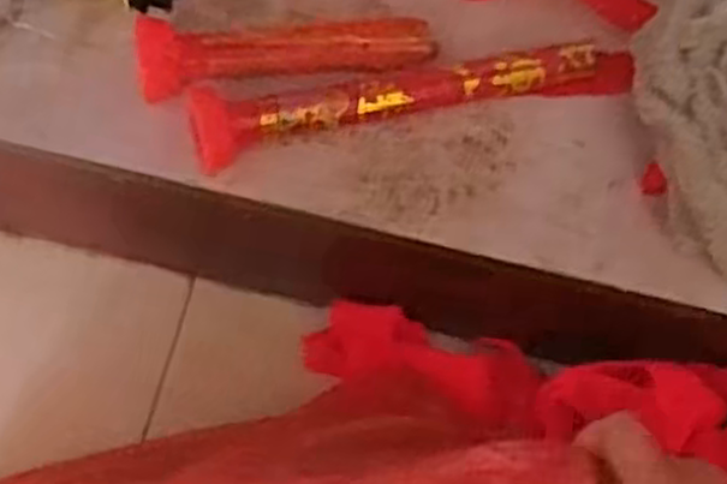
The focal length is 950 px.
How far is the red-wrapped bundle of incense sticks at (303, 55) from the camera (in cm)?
47.1
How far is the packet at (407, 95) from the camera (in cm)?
46.9
